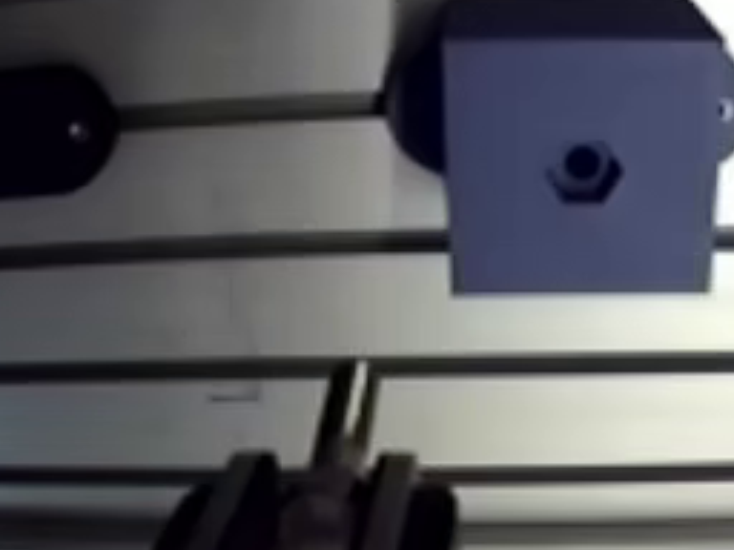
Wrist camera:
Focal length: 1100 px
Q: Distance to the spot at pixel [460, 405] exceeds distance to the spot at pixel [586, 136] by how much? Roughly is fine. Answer in a sentence.
A: Compared with the spot at pixel [586, 136], the spot at pixel [460, 405] is farther from the lens by 122 millimeters.
Q: Say how far the spot at pixel [73, 476] is from the spot at pixel [402, 474]. Roughly is fine. Answer in a sentence.
A: The direct distance between the spot at pixel [73, 476] and the spot at pixel [402, 474] works out to 320 millimeters.
Q: depth from camera for the spot at pixel [660, 519]
Roughly is fine. Answer in a sentence.
A: The camera is separated from the spot at pixel [660, 519] by 424 millimeters.
Q: Work out how far the spot at pixel [589, 411] is from the camera's viewpoint. Roughly is fine. Answer in a sentence.
A: The camera sees the spot at pixel [589, 411] at a depth of 405 millimeters.
Q: The spot at pixel [569, 47] — depth? Roughly is fine. Answer in a sentence.
A: The z-distance from the camera to the spot at pixel [569, 47] is 280 millimeters.
